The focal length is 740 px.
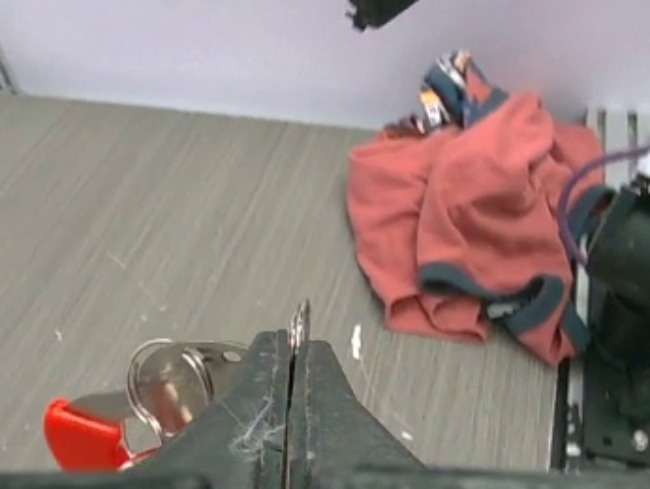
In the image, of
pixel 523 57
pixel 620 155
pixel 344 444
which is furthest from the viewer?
pixel 523 57

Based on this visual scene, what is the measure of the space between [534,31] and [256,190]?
1.032 ft

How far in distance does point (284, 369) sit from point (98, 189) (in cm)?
66.2

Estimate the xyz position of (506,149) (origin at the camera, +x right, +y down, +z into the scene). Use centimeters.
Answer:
(14.8, -7.8, 61.3)

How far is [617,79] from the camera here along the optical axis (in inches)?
29.39

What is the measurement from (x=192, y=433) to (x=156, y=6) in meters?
0.798

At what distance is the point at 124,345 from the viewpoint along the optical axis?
58.7 cm

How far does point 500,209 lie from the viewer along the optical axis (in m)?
0.599

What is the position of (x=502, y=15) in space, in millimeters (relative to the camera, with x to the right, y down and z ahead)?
(173, -223, 731)

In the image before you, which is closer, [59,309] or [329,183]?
[59,309]

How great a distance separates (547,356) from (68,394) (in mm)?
362

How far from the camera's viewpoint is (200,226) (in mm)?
687

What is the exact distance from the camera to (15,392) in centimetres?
55.9

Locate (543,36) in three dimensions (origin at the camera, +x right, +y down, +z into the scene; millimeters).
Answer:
(214, -203, 734)

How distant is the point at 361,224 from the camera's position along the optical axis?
64.4 centimetres

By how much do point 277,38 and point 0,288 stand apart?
15.37 inches

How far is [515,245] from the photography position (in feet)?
1.967

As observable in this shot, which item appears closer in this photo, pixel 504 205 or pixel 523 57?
pixel 504 205

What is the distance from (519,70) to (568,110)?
0.069 m

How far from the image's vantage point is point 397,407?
0.530m

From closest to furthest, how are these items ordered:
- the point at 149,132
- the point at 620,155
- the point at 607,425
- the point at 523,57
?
the point at 607,425 < the point at 620,155 < the point at 523,57 < the point at 149,132

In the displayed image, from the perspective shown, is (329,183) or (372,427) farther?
(329,183)

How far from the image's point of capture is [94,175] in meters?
0.755
